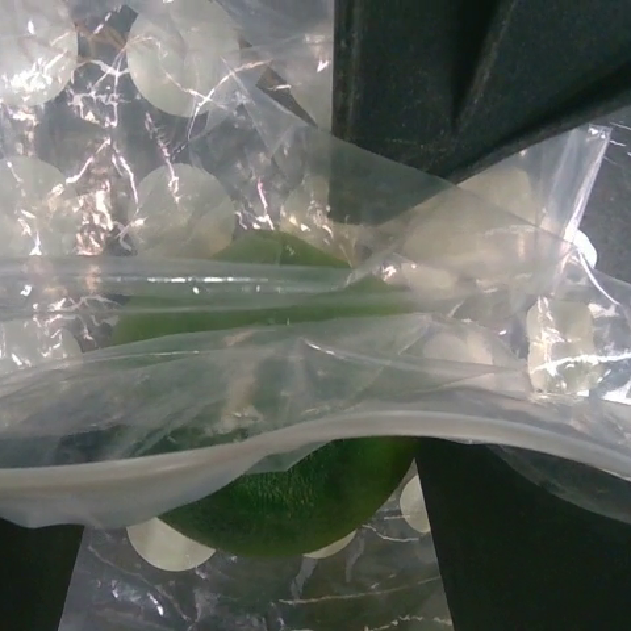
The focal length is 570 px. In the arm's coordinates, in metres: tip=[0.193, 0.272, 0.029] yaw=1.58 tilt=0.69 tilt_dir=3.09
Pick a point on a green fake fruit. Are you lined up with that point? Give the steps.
Green fake fruit: pixel (280, 513)
Where the gripper would land if lowered straight down: (233, 388)
Gap right in the picture ~ 0.009 m
Gap up in the picture ~ -0.018 m
Picture right, in the arm's axes = (cos(yaw), sin(yaw)) = (cos(1.58), sin(1.58)) = (-0.009, 1.000)
Picture up, in the arm's axes = (-sin(yaw), cos(yaw)) = (-1.000, -0.009)
Move = gap right * picture right + gap up * picture up = 0.009 * (-0.009, 1.000) + (-0.018) * (-1.000, -0.009) = (0.018, 0.009) m
Target = tip + move = (0.193, 0.272) + (0.018, 0.009) = (0.211, 0.281) m
Length of the move = sqrt(0.018**2 + 0.009**2) = 0.02012 m
Lined up (within 0.02 m)? 0.02012 >= 0.02, so no
